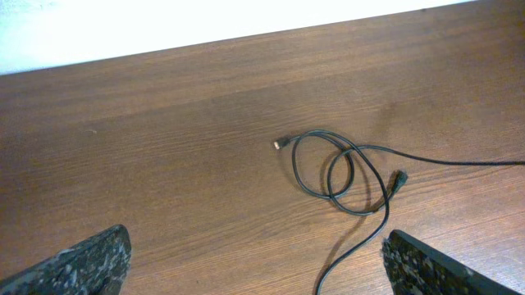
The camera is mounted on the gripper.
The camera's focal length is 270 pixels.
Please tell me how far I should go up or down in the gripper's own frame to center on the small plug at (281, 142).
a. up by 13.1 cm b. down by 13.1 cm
b
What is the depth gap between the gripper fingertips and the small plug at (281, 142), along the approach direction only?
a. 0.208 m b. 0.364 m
b
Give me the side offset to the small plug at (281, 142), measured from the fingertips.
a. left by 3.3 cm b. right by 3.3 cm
b
